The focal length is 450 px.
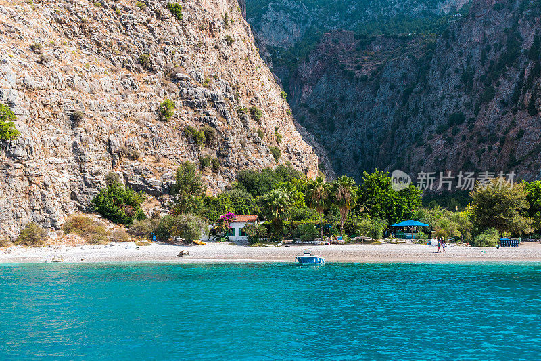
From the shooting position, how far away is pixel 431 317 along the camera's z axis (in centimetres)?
2639

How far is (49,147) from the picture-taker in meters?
63.1

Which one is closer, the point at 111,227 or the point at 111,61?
the point at 111,227

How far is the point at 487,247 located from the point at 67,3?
7798 centimetres

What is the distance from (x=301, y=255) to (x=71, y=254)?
86.8 feet

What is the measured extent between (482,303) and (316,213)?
35.9m

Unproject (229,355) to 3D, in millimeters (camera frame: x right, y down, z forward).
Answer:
(-1869, 7968, 20516)

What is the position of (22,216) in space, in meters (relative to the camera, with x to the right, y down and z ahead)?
(-31.28, 4.52, 56.69)

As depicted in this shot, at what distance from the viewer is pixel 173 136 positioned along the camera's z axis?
78.9m

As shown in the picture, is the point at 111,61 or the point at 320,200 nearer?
the point at 320,200

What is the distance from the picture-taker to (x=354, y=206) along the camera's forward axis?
64.8 m

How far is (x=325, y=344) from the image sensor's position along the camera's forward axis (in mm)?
21891

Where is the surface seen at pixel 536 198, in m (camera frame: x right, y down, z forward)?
(33.86, 2.24, 57.16)

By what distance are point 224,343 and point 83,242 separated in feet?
139

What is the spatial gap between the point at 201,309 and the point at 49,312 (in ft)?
31.1

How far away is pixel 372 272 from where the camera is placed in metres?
42.0

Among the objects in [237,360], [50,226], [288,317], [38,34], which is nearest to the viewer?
[237,360]

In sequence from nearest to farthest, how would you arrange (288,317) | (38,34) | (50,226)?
(288,317), (50,226), (38,34)

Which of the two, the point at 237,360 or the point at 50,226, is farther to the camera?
the point at 50,226

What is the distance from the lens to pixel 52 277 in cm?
4016

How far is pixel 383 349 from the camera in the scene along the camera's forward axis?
20828 millimetres

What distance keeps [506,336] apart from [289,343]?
1089 centimetres

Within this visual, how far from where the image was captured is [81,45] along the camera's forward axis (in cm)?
7756
